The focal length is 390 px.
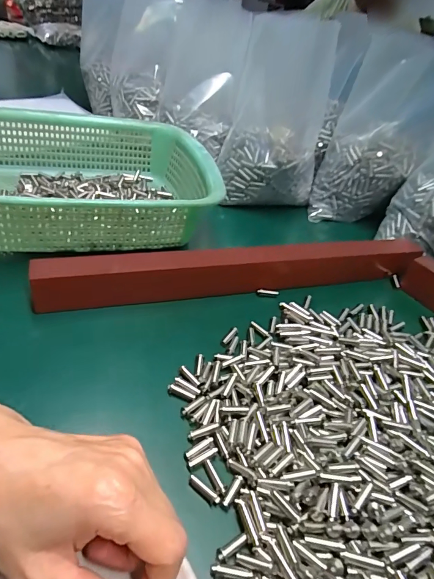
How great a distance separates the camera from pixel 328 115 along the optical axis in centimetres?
55.4

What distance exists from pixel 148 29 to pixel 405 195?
0.47 meters

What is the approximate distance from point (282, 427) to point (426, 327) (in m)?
0.20

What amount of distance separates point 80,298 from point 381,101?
41.9cm

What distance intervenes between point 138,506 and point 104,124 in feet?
1.50

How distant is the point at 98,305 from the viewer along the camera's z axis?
33.1cm

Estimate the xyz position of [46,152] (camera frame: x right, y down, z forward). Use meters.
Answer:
(-0.219, -0.175, 0.482)

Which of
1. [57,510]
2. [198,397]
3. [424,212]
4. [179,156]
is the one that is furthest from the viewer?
[179,156]

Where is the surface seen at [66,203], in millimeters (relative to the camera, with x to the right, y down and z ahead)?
(-127, -73, 320)

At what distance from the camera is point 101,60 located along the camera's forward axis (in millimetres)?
670

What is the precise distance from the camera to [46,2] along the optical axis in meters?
1.19

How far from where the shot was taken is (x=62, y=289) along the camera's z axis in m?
0.31

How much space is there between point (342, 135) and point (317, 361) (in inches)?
13.67

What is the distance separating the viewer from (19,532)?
6.16 inches

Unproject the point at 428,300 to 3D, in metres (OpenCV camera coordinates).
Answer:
(0.218, 0.011, 0.410)

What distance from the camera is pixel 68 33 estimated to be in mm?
1162

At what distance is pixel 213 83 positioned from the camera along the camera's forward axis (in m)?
0.51

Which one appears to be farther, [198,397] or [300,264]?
[300,264]

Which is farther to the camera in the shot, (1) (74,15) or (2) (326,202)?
(1) (74,15)

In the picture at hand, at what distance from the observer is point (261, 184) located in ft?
1.64

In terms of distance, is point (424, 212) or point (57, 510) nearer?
point (57, 510)

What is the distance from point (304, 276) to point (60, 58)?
1.17 m

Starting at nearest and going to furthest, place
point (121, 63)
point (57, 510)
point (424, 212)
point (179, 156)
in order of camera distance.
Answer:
point (57, 510)
point (424, 212)
point (179, 156)
point (121, 63)
